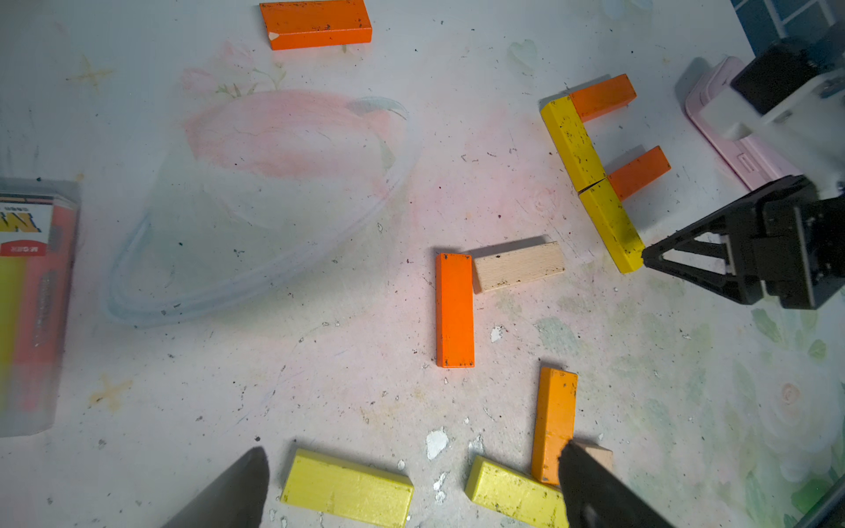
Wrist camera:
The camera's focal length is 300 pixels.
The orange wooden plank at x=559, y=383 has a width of 3.2cm.
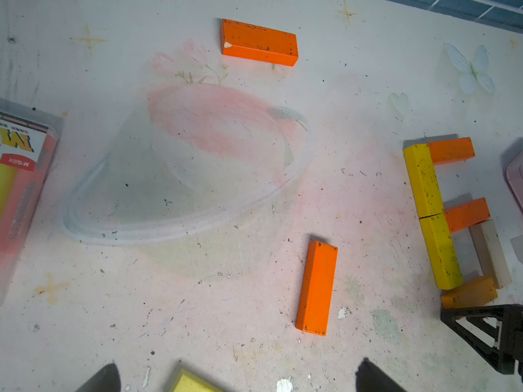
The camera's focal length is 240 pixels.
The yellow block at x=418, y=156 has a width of 3.3cm.
